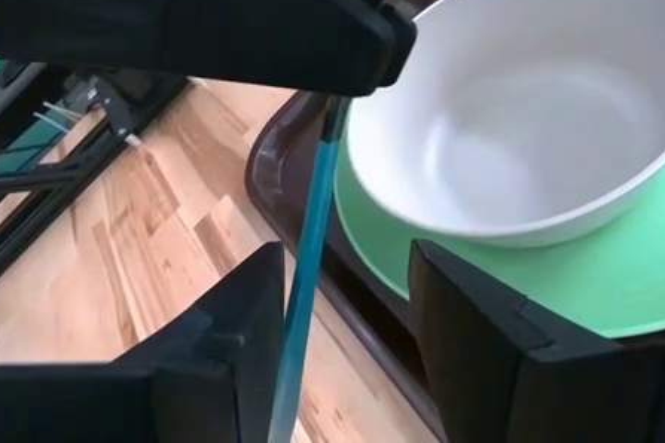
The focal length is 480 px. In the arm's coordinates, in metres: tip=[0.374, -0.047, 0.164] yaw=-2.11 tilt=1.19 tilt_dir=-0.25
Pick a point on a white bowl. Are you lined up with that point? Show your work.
White bowl: at (546, 101)
Where the gripper would land if lowered vertically: (549, 432)
Gap right in the image ≈ 0.062 m
Gap up in the image ≈ 0.167 m
Image right, in the arm's axes = (cos(yaw), sin(yaw)) = (cos(-2.11), sin(-2.11)) = (-0.513, -0.858)
Image up, in the arm's axes = (-sin(yaw), cos(yaw)) = (0.858, -0.513)
Move = gap right * image right + gap up * image up = 0.062 * (-0.513, -0.858) + 0.167 * (0.858, -0.513) = (0.111, -0.139) m
New position = tip + move = (0.374, -0.047) + (0.111, -0.139) = (0.485, -0.186) m
Length of the move = sqrt(0.111^2 + (-0.139)^2) = 0.178 m
Lined up (within 0.02 m)? 0.178 >= 0.02, so no
